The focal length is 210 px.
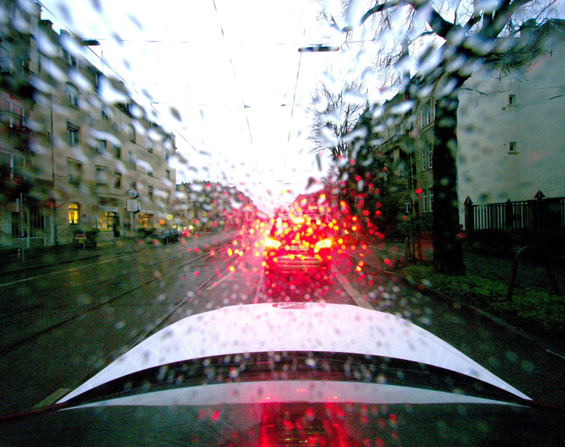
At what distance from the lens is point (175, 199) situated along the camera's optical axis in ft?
124

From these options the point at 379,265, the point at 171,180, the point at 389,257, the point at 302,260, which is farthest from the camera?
the point at 171,180

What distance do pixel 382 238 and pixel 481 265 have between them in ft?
32.5

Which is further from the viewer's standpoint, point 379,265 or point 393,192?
point 393,192

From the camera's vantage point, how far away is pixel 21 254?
12.1 metres

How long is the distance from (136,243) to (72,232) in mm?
4871

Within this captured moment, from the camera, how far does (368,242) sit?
14896 mm

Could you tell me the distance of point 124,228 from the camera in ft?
82.6

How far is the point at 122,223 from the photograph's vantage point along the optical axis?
953 inches

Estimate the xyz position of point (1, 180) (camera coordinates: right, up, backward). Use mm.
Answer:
(-18169, 2637, -13482)

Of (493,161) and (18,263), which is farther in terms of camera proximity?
(493,161)

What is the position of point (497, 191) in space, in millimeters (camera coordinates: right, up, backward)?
(17254, 2505, -17314)

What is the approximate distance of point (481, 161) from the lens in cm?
1719

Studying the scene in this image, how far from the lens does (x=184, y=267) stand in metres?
7.72

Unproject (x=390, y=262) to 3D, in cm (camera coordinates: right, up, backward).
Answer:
(386, -148, -780)

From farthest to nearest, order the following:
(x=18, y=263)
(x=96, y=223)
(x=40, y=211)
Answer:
(x=96, y=223) > (x=40, y=211) > (x=18, y=263)

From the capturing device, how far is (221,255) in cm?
1055

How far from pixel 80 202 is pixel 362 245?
24.4m

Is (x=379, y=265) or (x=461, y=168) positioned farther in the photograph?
(x=461, y=168)

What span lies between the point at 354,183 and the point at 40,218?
26071 millimetres

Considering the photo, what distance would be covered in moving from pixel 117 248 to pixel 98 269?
993 cm

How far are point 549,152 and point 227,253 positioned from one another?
23.8m

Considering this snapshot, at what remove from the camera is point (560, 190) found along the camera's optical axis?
15.0 m
